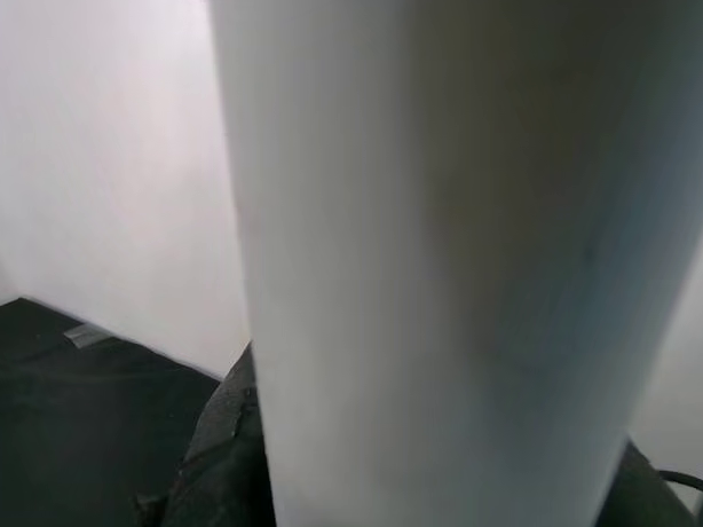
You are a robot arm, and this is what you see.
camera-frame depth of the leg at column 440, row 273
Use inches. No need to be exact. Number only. 2
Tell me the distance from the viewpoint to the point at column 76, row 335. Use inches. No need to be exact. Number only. 22
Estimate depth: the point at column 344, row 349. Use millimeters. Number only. 58
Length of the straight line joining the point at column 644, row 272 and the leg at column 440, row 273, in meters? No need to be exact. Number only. 0.03
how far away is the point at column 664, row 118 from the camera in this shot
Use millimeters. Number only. 41
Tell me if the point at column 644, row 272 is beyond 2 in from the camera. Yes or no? Yes.
